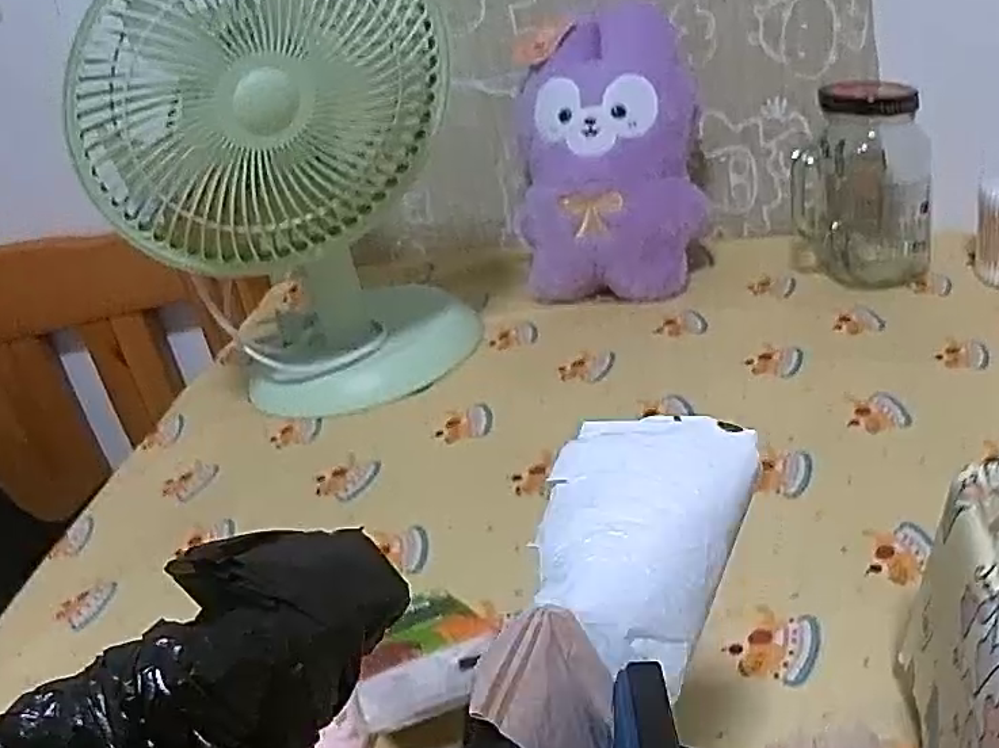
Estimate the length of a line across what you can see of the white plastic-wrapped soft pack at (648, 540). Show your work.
Real size: about 3.1 cm
Edges: (547, 503), (722, 568)
Size in pixels = sqrt((722 - 547)^2 + (568 - 503)^2) = 187 px
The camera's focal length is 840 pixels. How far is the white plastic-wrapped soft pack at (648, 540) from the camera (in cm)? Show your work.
Depth = focal length * real size / size in pixels = 840 * 3.1 / 187 = 13.9 cm
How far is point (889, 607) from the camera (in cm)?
31.3
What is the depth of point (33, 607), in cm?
39.8
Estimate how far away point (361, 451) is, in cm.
47.6
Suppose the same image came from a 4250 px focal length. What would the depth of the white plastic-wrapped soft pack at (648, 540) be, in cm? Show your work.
Depth = focal length * real size / size in pixels = 4250 * 3.1 / 187 = 70.5 cm
